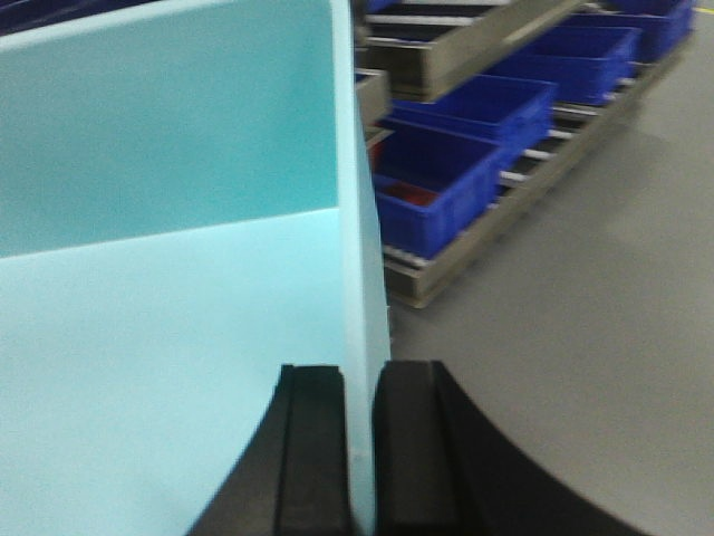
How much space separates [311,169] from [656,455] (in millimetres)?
1291

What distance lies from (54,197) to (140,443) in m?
0.12

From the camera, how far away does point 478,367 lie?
1.41 metres

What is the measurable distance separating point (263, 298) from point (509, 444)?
7.42 inches

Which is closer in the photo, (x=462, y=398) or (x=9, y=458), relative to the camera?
(x=462, y=398)

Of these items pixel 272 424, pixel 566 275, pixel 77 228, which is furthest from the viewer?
pixel 566 275

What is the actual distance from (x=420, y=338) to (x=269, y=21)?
1.33 metres

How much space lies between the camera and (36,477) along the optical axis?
9.05 inches

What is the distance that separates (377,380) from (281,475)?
0.04 meters

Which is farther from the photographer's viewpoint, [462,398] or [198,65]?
[198,65]

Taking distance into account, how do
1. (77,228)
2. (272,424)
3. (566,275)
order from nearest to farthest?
(272,424) → (77,228) → (566,275)

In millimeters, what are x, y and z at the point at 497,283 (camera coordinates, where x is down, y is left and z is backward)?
(90, -381, -1546)

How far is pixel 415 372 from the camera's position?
111 millimetres

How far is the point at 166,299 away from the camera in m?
0.27

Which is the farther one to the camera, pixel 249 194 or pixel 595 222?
pixel 595 222

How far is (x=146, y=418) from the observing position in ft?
0.78

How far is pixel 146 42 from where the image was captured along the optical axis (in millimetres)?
216

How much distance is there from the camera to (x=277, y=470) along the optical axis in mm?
86

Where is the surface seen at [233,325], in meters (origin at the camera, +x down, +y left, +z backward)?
(0.034, 0.058, -0.256)

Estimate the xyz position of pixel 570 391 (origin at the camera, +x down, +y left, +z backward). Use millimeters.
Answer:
(329, -494, -1315)

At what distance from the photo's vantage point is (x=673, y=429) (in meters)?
1.27

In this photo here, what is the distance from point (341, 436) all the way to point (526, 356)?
1377 mm

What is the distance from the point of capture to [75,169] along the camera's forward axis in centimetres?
26.0
